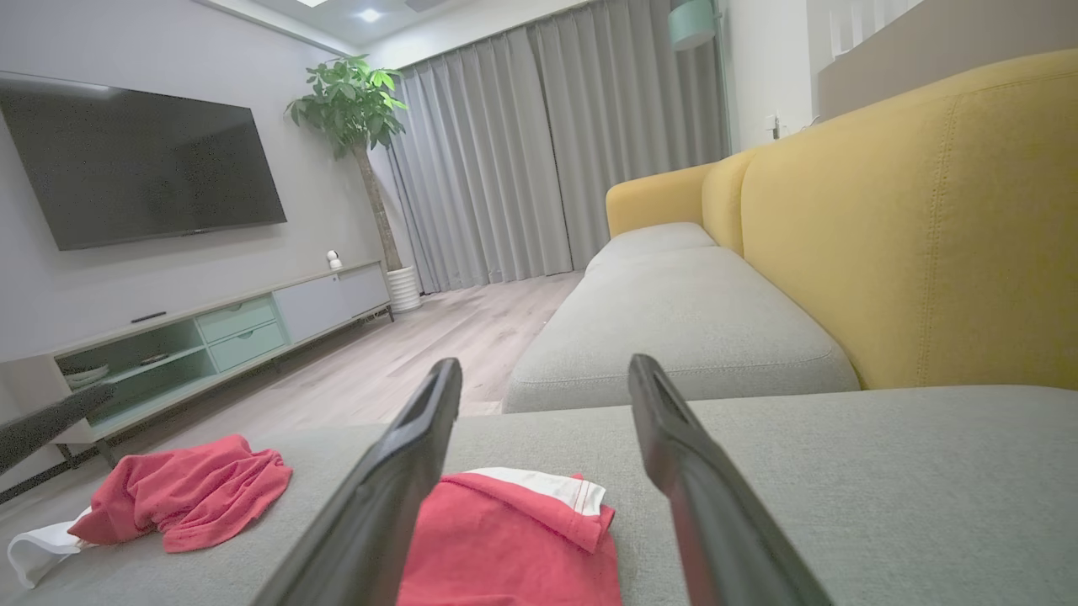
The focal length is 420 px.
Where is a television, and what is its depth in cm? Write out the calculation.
Position in the image: (142, 160)
Opposite edges: (133, 91), (152, 238)
Apparent span = sqrt((152 - 133)^2 + (238 - 91)^2) = 148 px
Real span ≈ 72.6 cm
Distance from the camera = focal length * real span / apparent span = 420 * 72.6 / 148 = 206.0 cm
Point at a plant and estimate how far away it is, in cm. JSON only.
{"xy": [349, 93], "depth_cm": 303.9}
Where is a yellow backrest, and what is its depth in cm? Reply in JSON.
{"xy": [927, 236], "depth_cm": 46.5}
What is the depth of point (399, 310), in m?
3.580
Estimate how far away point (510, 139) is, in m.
3.694
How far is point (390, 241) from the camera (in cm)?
355.8
